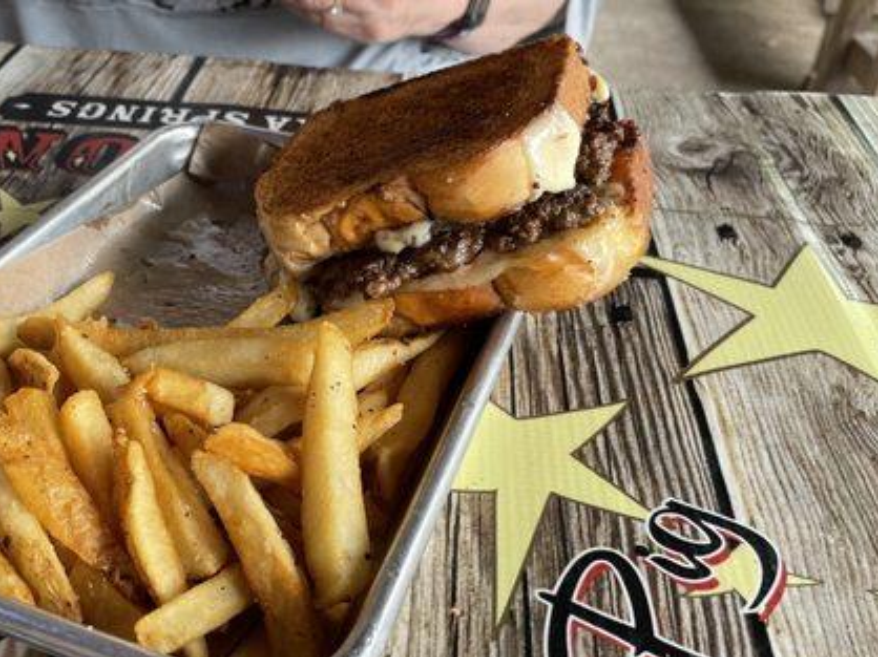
Question: distance from camera to the spot at (179, 412)?
Answer: 44.5 centimetres

Question: distance from camera to the sandwich half located at (465, 192)?
Answer: 47.6 centimetres

Question: distance from camera to the pile of french fries located at (148, 469)?
Answer: 42.0 centimetres

Question: distance from camera to the spot at (713, 431)?
Answer: 49.2 centimetres

Question: distance from camera to the beef patty located at (486, 234)?
Answer: 49.6 centimetres

